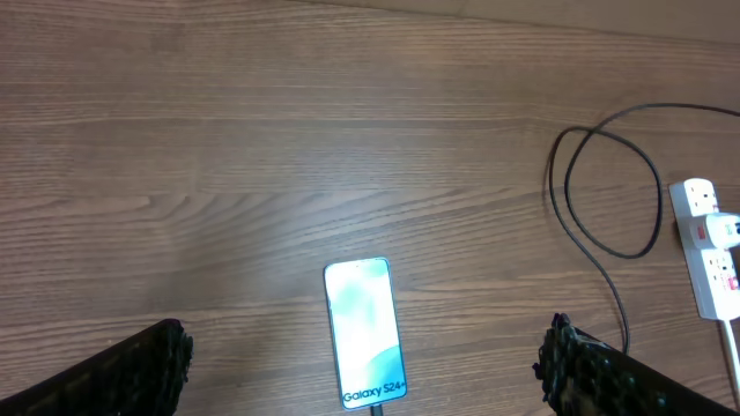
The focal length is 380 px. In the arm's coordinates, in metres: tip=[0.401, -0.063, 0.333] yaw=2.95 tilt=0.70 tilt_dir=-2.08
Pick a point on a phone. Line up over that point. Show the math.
Phone: pixel (367, 333)
Where the gripper would land: (290, 299)
Gap right in the picture ≈ 0.085 m
Gap up in the picture ≈ -0.037 m
Picture right, in the arm's axes = (cos(yaw), sin(yaw)) = (cos(2.95), sin(2.95)) = (-0.982, 0.190)
Picture up, in the arm's axes = (-sin(yaw), cos(yaw)) = (-0.190, -0.982)
Move = gap right × picture right + gap up × picture up = 0.085 × (-0.982, 0.190) + (-0.037) × (-0.190, -0.982) = (-0.076, 0.052) m
Goal = tip + move = (0.401, -0.063) + (-0.076, 0.052) = (0.325, -0.011) m
Distance to move = √((-0.076)² + 0.052²) = 0.092 m
Already lined up (within 0.02 m)? 0.092 ≥ 0.02, so no
